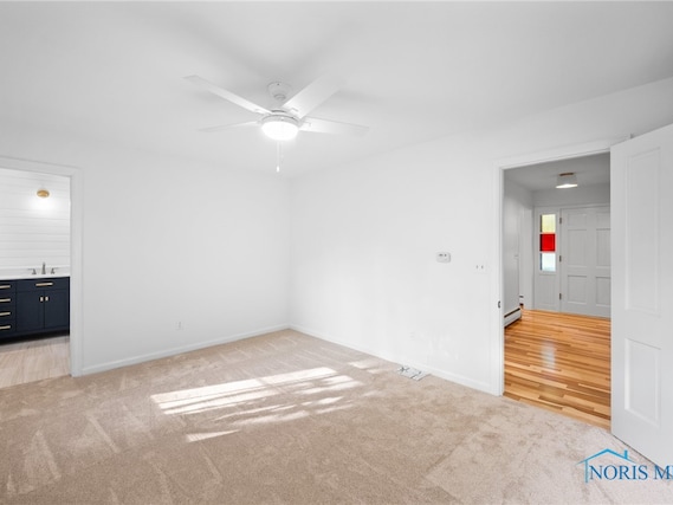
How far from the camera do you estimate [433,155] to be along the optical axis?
3533 mm

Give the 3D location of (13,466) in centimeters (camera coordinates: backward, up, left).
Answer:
(-200, -137, 206)

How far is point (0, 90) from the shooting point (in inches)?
92.5

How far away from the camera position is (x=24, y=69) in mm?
2082

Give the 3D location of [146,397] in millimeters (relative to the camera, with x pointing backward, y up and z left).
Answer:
(-2928, -1352, 1773)

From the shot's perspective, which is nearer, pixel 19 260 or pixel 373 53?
pixel 373 53

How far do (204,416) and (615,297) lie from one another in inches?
131

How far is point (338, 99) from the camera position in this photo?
256 centimetres

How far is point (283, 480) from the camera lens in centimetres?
191

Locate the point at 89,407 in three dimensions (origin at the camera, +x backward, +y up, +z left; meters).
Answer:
(-2.73, -1.35, 2.15)

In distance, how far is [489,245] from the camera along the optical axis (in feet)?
10.2

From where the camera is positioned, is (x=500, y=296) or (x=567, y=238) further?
(x=567, y=238)

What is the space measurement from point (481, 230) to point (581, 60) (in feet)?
4.93

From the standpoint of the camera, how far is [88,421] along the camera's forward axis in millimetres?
2511

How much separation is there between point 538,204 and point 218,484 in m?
7.68

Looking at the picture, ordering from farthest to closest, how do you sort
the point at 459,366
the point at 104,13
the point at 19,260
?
the point at 19,260 > the point at 459,366 > the point at 104,13

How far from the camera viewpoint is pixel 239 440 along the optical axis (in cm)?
230

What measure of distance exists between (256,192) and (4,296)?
376 centimetres

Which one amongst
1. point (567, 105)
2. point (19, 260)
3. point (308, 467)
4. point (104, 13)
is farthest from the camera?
point (19, 260)

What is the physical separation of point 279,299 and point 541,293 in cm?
570

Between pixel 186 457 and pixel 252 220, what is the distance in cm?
339

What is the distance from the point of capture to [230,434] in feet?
7.80

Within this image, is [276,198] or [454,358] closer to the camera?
[454,358]
